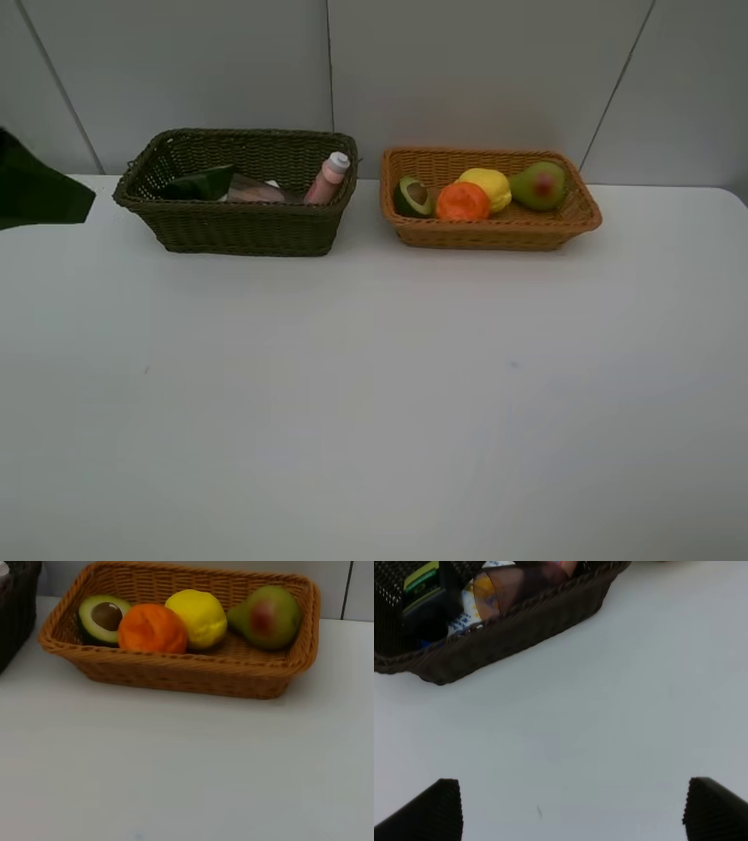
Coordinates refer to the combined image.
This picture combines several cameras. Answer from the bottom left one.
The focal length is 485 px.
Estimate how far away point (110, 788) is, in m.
0.44
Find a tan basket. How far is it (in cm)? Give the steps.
Location: (183, 673)
Opposite edges: (48, 617), (318, 640)
Span in pixels = sqrt((318 - 48)^2 + (640 - 617)^2) = 271 px
Real span: about 28.7 cm
Distance from the camera = focal length * real span / span in pixels = 485 * 28.7 / 271 = 51.4 cm
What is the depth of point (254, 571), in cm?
61.9
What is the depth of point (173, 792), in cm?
44.1
